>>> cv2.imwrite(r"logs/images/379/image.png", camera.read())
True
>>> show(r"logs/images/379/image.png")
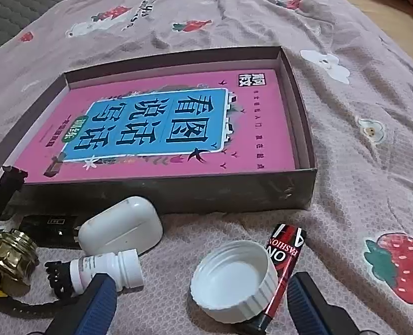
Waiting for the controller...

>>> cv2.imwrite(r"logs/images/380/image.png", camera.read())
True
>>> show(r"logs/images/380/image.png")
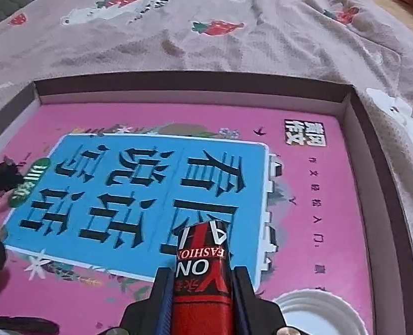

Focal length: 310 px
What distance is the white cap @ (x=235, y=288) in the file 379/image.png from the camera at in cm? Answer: 16.7
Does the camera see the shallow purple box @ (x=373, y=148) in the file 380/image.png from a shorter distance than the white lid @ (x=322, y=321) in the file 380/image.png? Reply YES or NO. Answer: NO
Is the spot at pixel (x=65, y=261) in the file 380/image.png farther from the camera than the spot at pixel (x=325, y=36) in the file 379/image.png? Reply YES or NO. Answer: NO
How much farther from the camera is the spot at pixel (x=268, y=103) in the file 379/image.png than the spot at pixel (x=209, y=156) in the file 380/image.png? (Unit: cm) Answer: 9.7
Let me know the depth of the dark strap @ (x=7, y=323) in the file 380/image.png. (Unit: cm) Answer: 10.8
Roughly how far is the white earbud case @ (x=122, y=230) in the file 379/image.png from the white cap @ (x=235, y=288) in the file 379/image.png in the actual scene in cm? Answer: 8.4
